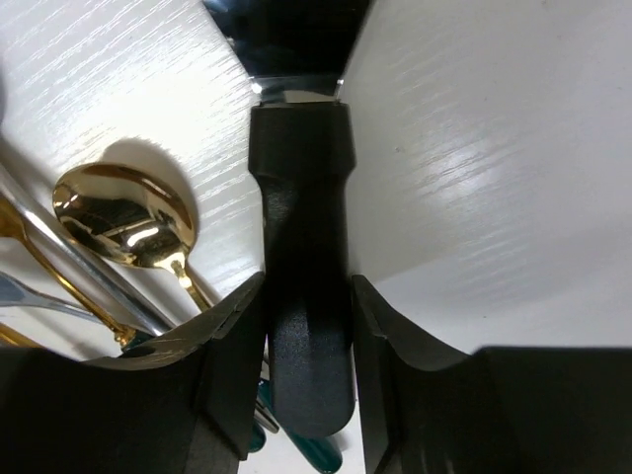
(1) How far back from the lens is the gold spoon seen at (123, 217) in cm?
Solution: 11.7
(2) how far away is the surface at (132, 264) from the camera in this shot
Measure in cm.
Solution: 12.9
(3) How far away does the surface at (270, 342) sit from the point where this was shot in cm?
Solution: 13.7
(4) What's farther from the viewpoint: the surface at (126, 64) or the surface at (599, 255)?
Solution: surface at (599, 255)
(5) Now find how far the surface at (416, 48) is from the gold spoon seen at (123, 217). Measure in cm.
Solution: 9.9
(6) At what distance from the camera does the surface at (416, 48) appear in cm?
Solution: 10.9
